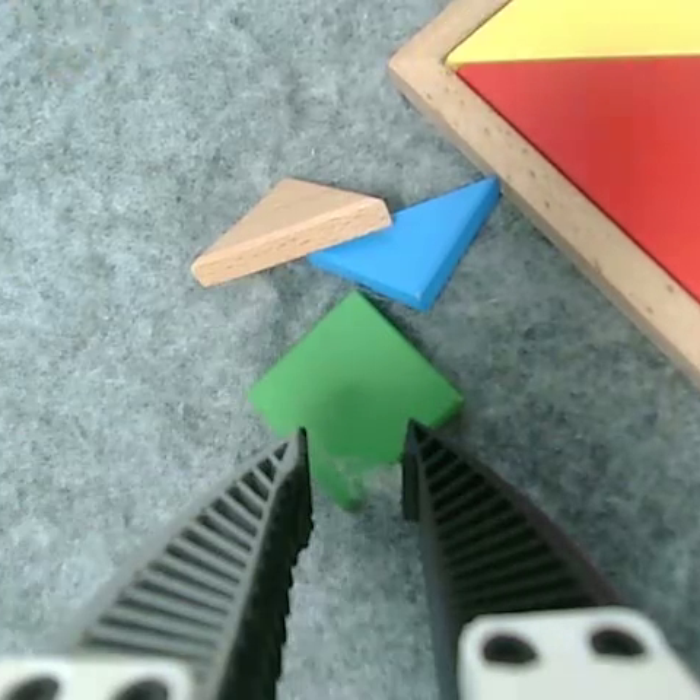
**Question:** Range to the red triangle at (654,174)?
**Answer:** 13.1 centimeters

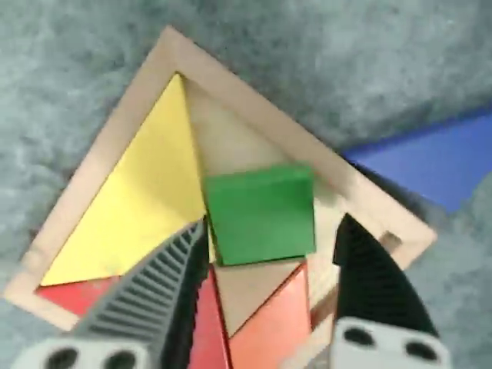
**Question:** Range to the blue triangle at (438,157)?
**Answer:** 10.8 centimeters

